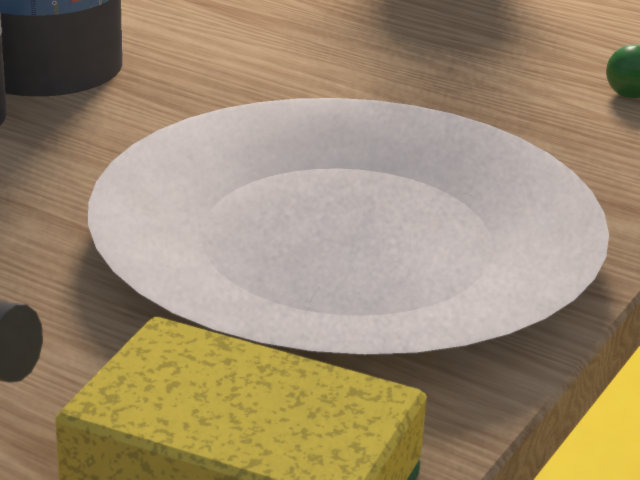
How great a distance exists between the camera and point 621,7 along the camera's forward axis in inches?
33.23

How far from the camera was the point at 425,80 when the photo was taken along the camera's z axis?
749 millimetres

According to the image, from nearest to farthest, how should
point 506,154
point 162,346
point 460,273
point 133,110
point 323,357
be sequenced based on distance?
point 162,346 < point 323,357 < point 460,273 < point 506,154 < point 133,110

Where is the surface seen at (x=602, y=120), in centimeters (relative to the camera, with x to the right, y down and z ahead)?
(13.1, -5.5, 71.8)

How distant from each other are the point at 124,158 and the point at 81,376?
0.130 m

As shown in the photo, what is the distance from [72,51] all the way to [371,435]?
1.057 ft

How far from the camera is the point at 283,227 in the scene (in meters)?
0.611

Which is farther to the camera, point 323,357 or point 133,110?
point 133,110

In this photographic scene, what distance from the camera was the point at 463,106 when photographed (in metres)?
0.725

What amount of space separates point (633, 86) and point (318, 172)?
0.171 m

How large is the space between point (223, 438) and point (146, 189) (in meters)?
0.190

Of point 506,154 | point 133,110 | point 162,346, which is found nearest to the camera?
point 162,346

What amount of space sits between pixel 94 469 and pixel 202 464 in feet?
0.124

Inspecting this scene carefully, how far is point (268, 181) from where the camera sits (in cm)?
64.4

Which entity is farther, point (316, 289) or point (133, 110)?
point (133, 110)

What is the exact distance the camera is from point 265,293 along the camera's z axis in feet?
1.865

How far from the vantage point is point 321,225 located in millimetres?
614

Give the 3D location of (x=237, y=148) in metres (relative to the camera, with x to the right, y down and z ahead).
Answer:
(-0.035, -0.039, 0.654)

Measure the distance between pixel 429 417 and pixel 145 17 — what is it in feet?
1.184

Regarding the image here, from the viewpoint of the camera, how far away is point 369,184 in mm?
646

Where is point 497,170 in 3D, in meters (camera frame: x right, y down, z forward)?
(0.074, -0.029, 0.645)

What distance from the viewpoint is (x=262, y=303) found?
1.830ft
